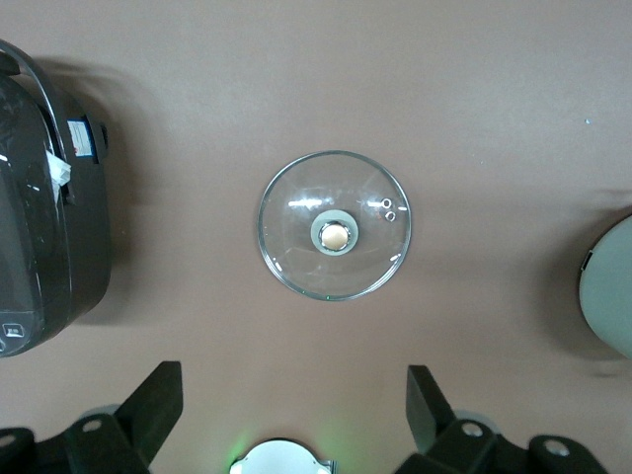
Tell me if the lid at (334, 222) would slide into a 30 cm opening without touching the sides.
Yes
How far does the lid at (334, 222) lie from the point of view of this shot (cm)?
55.5 cm or so.
